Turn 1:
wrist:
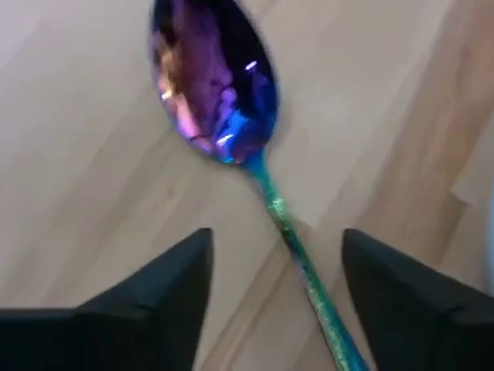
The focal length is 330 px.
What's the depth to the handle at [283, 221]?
Approximately 5.2 in
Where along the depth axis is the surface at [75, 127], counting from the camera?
Approximately 4.9 in
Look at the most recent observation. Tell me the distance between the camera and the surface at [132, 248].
Approximately 4.9 in
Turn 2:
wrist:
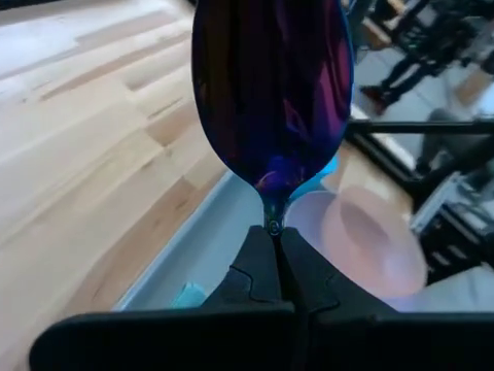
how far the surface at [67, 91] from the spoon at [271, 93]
Approximately 16.2 in
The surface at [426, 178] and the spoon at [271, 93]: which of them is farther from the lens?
The surface at [426, 178]
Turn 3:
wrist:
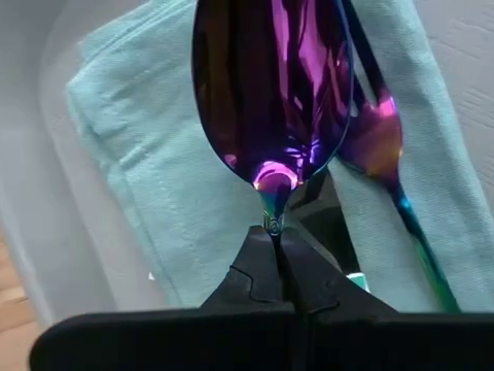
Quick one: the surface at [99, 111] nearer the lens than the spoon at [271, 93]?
No
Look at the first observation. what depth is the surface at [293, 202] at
Approximately 5.3 in
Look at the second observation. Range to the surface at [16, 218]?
Approximately 12.2 in
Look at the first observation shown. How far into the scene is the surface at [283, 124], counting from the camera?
Approximately 5.3 in
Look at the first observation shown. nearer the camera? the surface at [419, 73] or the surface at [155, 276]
The surface at [155, 276]
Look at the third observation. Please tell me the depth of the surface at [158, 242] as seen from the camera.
Approximately 5.1 in
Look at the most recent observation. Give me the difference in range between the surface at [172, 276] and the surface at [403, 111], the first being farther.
Approximately 0.9 in
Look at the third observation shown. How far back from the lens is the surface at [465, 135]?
Approximately 4.3 in
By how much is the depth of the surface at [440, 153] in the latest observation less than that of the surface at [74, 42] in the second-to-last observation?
14.3 in
